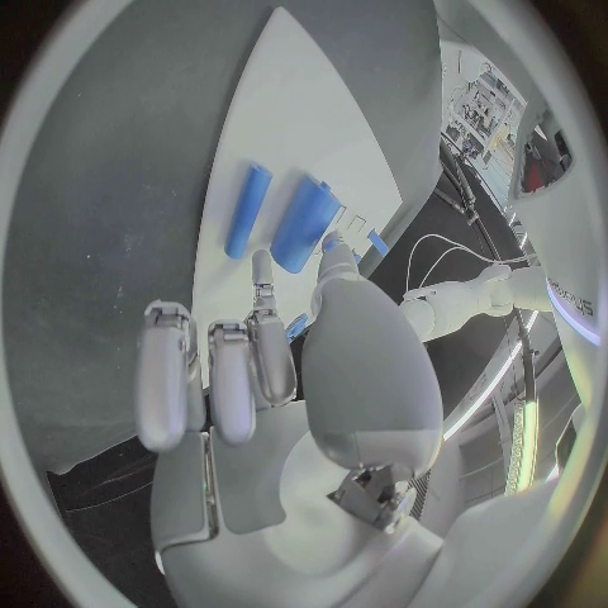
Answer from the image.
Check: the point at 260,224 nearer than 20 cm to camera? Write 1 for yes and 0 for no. 1
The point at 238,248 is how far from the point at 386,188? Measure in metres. 0.251 m
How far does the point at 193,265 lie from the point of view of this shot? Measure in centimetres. 11.5 cm
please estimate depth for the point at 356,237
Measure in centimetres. 26.8 cm
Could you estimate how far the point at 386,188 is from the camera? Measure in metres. 0.231 m
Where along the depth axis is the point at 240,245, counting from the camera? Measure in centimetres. 10.7 cm
